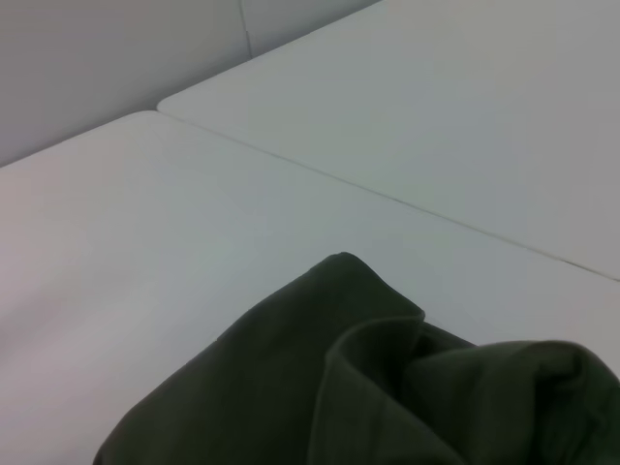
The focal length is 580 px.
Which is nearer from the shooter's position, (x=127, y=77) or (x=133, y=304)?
(x=133, y=304)

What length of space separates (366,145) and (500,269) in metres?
0.218

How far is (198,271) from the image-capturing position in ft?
1.425

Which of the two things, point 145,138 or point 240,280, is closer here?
point 240,280

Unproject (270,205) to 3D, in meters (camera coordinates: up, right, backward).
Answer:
(0.024, -0.038, -0.493)

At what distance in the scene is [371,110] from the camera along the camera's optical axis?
24.45 inches

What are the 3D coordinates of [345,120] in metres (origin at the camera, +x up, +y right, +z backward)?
(0.119, 0.031, -0.612)

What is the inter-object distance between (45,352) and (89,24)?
1.464ft

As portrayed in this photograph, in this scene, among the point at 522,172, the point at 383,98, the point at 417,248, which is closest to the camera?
the point at 417,248

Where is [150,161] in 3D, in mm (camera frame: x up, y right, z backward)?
(76, -172, -614)

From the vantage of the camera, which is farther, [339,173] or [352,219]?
[339,173]

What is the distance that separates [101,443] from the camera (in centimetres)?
31.6

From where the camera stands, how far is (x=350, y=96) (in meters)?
0.665

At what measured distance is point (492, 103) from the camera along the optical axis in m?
0.584

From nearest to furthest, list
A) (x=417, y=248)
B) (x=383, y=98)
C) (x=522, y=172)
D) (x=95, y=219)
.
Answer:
1. (x=417, y=248)
2. (x=522, y=172)
3. (x=95, y=219)
4. (x=383, y=98)

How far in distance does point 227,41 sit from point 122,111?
0.591 feet

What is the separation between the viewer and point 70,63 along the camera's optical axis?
688 mm

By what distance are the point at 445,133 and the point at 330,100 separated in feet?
0.543

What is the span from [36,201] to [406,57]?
0.457 m

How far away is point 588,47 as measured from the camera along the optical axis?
26.07 inches

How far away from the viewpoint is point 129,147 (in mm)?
652

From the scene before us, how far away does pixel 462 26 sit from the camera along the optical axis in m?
0.796

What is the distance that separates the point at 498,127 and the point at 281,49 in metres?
0.412
